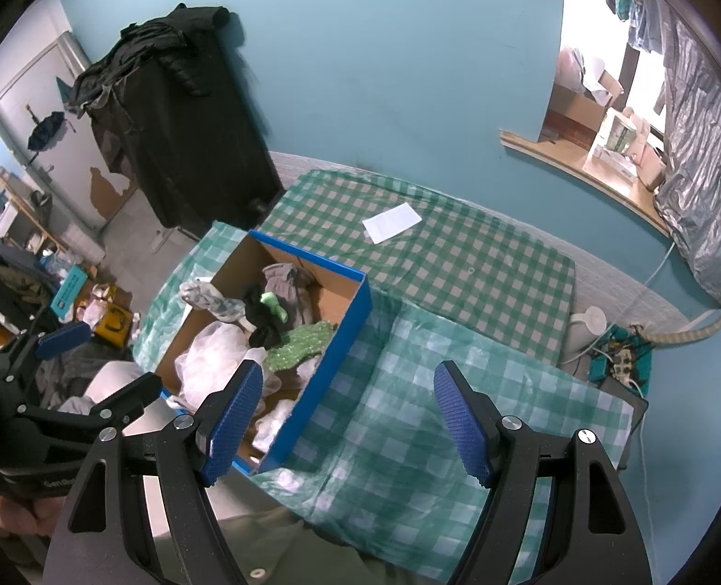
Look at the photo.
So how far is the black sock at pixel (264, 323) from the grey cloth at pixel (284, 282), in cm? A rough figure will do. 9 cm
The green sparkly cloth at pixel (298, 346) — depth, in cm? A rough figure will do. 40 cm
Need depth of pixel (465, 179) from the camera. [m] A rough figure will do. 0.85 m
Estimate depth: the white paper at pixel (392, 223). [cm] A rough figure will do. 98 cm
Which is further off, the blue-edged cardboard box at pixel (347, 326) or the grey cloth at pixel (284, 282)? the grey cloth
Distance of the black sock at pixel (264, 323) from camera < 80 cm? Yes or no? yes
